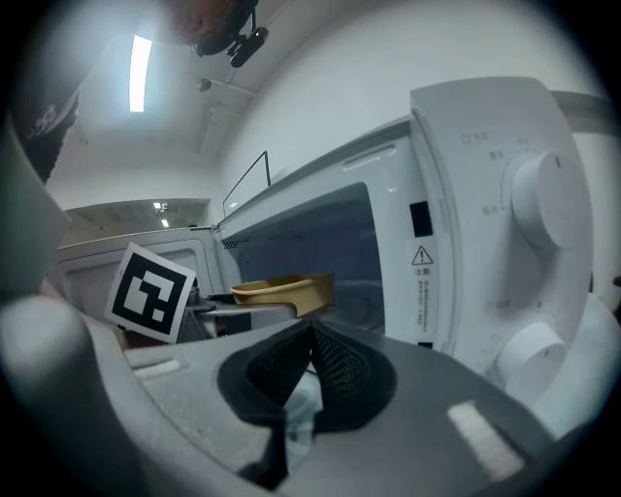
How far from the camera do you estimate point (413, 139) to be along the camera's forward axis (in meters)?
0.07

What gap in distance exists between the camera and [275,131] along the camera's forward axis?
1166 mm

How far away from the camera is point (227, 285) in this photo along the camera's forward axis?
0.887ft

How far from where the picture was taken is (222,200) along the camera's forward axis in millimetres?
2397

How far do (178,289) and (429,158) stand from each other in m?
0.20

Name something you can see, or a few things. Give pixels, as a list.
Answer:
- dark fixture [234,38]

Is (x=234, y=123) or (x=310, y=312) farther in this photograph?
(x=234, y=123)

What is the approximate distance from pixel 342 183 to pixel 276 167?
4.355ft

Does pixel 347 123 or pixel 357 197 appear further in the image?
pixel 347 123

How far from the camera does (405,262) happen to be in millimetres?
92

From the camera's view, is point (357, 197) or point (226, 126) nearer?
point (357, 197)

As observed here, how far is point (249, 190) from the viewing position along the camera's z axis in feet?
4.05

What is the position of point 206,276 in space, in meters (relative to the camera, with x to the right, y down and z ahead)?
(-0.202, 0.056, 0.245)

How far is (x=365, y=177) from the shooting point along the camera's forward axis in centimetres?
10.0

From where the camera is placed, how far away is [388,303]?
102 millimetres

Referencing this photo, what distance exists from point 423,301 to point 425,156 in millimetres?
96

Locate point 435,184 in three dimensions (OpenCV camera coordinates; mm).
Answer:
(72, -36, 66)

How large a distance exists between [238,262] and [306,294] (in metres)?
0.19
